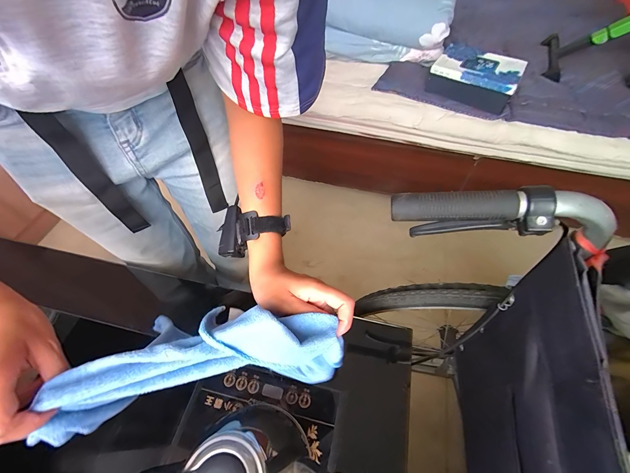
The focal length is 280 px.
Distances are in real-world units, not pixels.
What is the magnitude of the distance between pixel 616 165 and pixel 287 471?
1.202m

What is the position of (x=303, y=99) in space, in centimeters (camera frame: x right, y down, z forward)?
(-1.4, -15.6, 31.5)

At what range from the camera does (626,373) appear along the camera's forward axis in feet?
0.827

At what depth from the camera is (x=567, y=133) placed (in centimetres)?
86.4

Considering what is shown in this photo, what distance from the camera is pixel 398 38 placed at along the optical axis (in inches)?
41.45

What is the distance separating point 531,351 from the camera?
0.962ft

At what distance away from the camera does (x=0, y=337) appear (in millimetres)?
238

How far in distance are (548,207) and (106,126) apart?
1.717 ft

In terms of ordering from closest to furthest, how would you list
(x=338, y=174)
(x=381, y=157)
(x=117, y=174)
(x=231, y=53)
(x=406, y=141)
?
(x=231, y=53), (x=117, y=174), (x=406, y=141), (x=381, y=157), (x=338, y=174)

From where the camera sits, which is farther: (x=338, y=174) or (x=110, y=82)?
(x=338, y=174)

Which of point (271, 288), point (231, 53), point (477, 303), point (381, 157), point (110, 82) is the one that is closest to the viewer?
point (110, 82)

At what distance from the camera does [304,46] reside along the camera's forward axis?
259 millimetres

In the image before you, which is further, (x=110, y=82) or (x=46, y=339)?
(x=46, y=339)

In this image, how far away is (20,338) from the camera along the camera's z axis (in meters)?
0.247

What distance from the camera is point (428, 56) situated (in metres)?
1.030

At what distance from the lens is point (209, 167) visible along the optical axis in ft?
1.564

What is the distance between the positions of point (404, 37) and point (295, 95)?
1012 millimetres

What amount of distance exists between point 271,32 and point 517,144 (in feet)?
3.168

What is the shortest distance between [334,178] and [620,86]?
113.9 cm

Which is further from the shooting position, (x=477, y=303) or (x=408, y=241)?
(x=408, y=241)

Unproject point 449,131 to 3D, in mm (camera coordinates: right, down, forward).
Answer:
(431, -337, 885)

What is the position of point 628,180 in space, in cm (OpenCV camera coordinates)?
(101.8, -18.0, 89.7)

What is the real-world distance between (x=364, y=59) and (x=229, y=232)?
1.091 m
